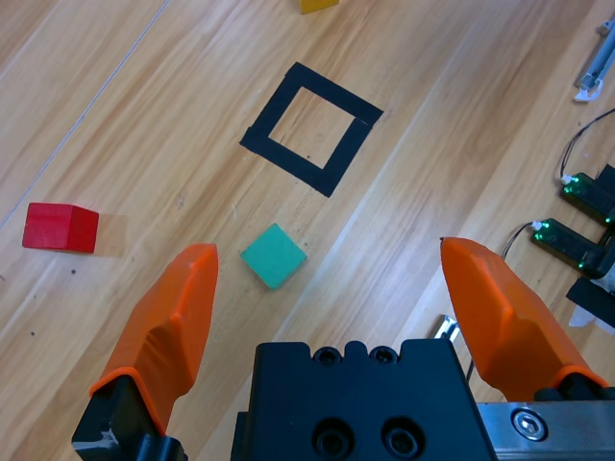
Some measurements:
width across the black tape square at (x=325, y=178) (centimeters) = 10.0
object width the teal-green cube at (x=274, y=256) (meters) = 0.039
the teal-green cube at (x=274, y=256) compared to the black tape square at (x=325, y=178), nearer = teal-green cube
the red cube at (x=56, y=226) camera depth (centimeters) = 32.1
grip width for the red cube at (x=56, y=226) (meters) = 0.039
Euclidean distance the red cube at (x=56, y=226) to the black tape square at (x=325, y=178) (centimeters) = 24.0
